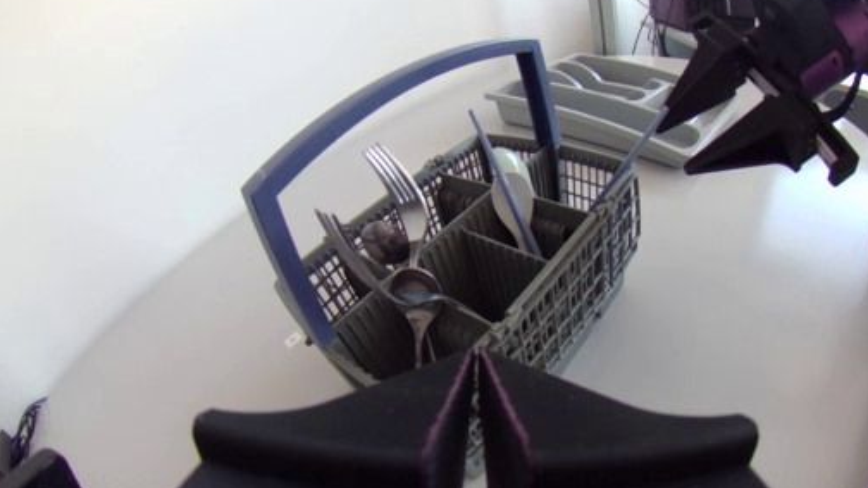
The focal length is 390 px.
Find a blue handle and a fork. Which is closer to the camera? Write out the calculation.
Blue handle: pixel (316, 137), depth ≈ 14.7 cm
Fork: pixel (405, 190), depth ≈ 21.1 cm
Depths: 14.7 < 21.1
Closer to the camera: blue handle
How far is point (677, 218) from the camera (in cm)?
37.6
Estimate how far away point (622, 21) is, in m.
1.217
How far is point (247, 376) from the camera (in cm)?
33.0
